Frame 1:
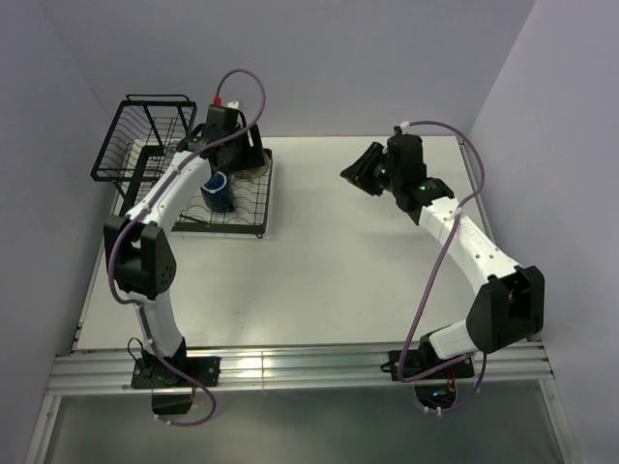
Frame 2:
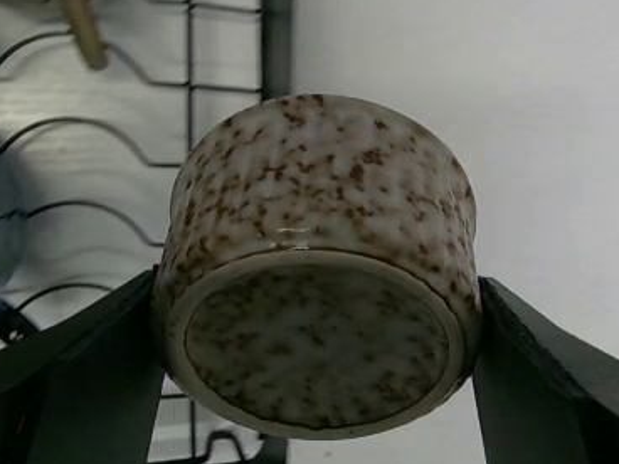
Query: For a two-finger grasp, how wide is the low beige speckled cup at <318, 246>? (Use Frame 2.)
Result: 5.8 centimetres
